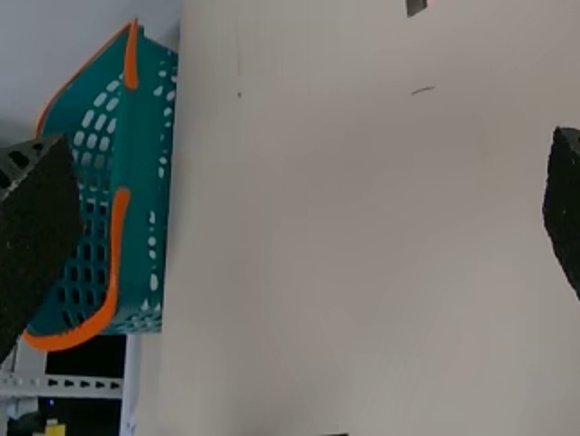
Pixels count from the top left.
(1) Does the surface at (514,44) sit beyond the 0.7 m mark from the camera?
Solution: Nope.
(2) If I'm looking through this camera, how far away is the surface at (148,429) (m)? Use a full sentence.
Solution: The estimated depth of the surface at (148,429) from the camera is 0.867 m.
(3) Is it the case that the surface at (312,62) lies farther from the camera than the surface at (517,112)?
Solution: Yep.
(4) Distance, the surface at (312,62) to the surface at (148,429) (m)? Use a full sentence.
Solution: The real-world distance between the surface at (312,62) and the surface at (148,429) is approximately 0.483 m.
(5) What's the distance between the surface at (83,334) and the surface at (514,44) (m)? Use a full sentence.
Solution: The segment joining the surface at (83,334) and the surface at (514,44) has a length of 0.564 m.
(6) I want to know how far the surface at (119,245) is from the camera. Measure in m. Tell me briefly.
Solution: The surface at (119,245) sits 0.760 m from the camera.
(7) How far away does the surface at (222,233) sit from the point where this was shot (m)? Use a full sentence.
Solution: Relative to the camera, the surface at (222,233) sits at a depth of 0.717 m.
